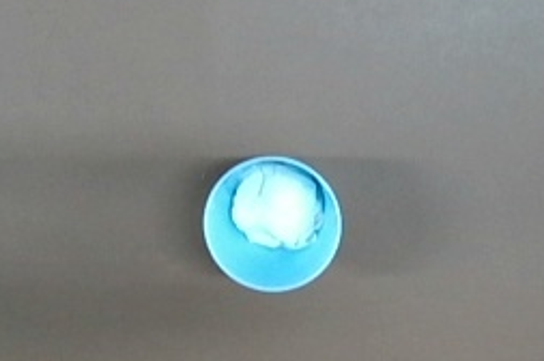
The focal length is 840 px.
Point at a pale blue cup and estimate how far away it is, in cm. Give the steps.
Location: (272, 271)
Edges: (205, 225), (340, 225)
Size in the image = 340 − 205 = 135 px
True size ≈ 8.5 cm
Distance from the camera = focal length × true size / size in the image = 840 × 8.5 / 135 = 52.9 cm
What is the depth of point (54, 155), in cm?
53.6
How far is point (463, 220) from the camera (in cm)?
54.4
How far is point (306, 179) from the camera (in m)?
0.517
